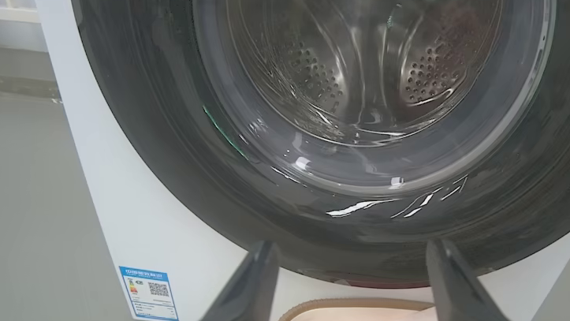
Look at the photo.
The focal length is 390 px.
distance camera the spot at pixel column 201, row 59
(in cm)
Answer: Roughly 39.3 cm.
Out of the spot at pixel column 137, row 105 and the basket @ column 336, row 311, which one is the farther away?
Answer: The basket @ column 336, row 311.
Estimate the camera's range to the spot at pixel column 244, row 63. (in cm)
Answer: Roughly 43.0 cm.
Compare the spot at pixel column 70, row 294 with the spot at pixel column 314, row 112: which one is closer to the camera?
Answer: The spot at pixel column 314, row 112.
